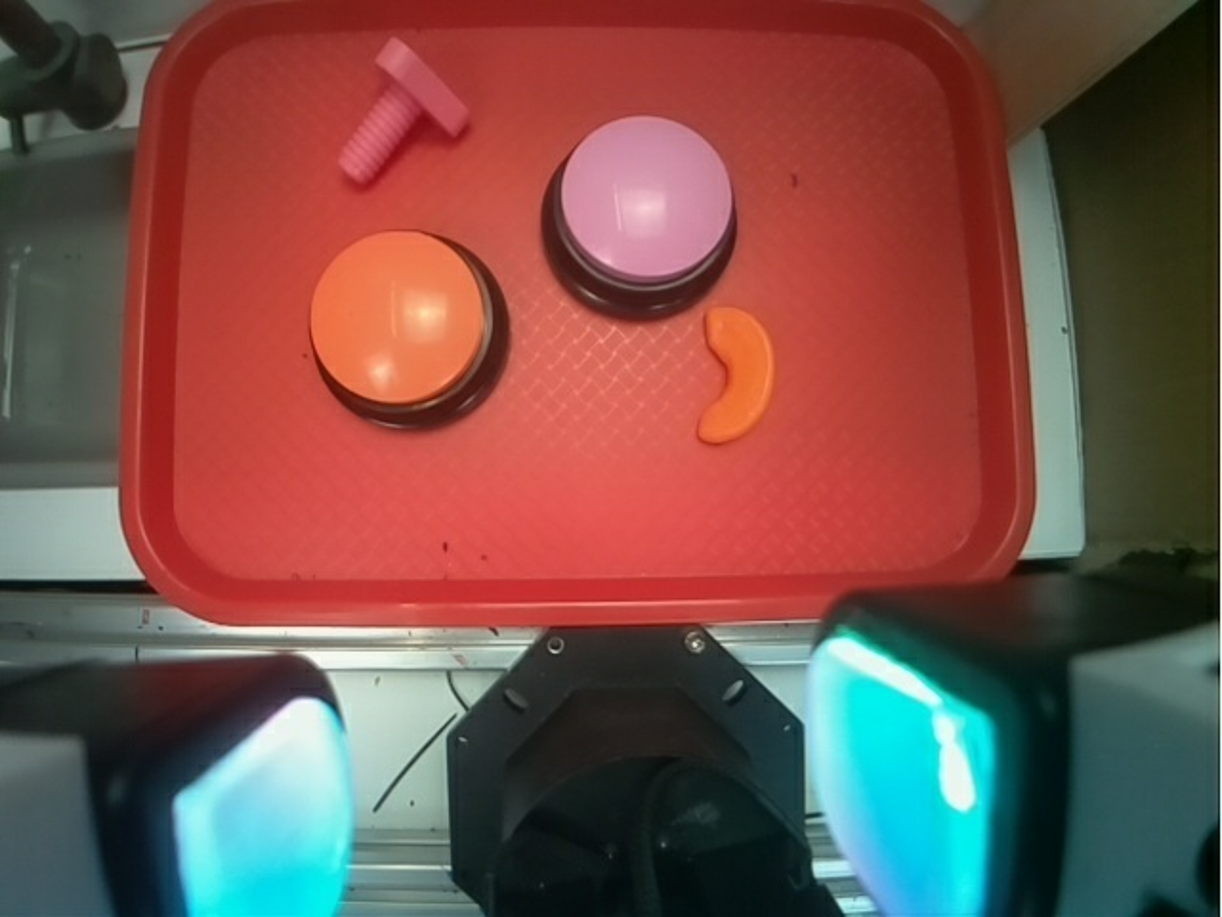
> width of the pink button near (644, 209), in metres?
0.072 metres.
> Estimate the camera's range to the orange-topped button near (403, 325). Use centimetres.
25.2 centimetres.
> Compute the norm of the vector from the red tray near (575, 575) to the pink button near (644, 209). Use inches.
6.3 inches.
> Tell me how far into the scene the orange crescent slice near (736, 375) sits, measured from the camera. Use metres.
0.280 metres.
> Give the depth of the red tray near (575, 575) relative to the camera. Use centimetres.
28.4 centimetres.
